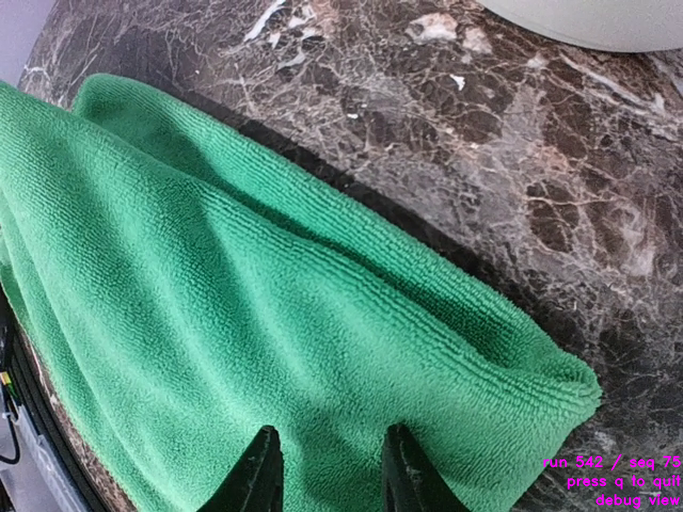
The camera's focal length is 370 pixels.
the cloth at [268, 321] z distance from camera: 4.0 inches
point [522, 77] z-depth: 3.5 inches
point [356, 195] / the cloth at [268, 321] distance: 1.8 inches
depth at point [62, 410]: 8.3 inches
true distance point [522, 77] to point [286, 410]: 4.7 inches
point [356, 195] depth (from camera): 4.3 inches
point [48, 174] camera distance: 4.0 inches
